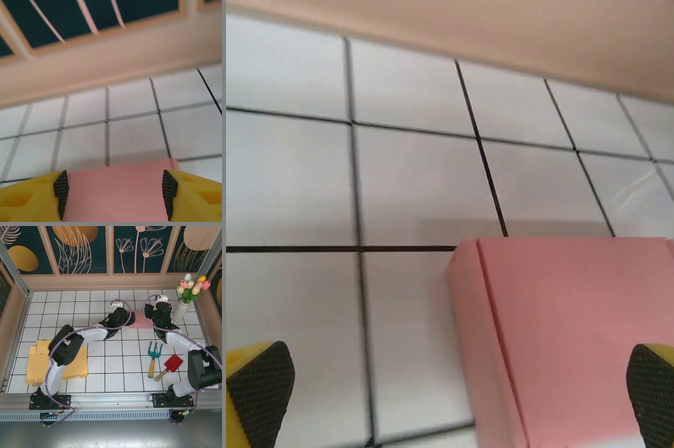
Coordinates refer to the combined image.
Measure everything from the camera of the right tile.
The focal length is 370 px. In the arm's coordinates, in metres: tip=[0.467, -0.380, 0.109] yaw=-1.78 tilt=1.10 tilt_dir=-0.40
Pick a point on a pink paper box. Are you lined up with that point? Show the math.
Pink paper box: at (579, 327)
Where the gripper would land, going straight down: (379, 414)
Offset right in the image ~ 0.088 m
Offset up in the image ~ 0.039 m
Image right, in the arm's axes = (cos(yaw), sin(yaw)) = (cos(-1.78), sin(-1.78)) = (-0.208, -0.978)
Image up, in the arm's axes = (-sin(yaw), cos(yaw)) = (0.978, -0.208)
Move = offset right * image right + offset up * image up = 0.088 * (-0.208, -0.978) + 0.039 * (0.978, -0.208) = (0.020, -0.094) m
New position = tip + move = (0.467, -0.380) + (0.020, -0.094) = (0.487, -0.474) m
Length of the move = sqrt(0.020**2 + (-0.094)**2) = 0.096 m
Lined up (within 0.02 m)? 0.096 >= 0.02, so no
